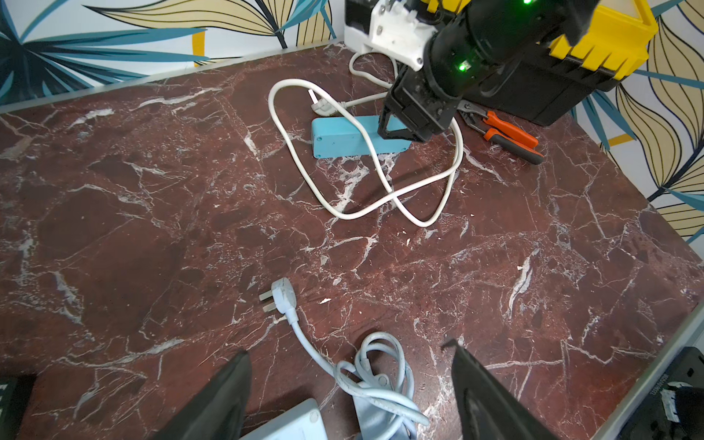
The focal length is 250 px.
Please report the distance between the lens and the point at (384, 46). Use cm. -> 24.8
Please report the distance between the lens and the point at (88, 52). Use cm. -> 35.3
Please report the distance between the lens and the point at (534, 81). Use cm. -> 42.7
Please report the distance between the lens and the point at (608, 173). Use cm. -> 49.4
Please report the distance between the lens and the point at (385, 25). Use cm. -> 24.5
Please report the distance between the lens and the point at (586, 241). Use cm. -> 42.2
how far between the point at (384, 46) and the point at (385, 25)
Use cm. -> 1.8
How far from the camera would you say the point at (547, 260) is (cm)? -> 39.4
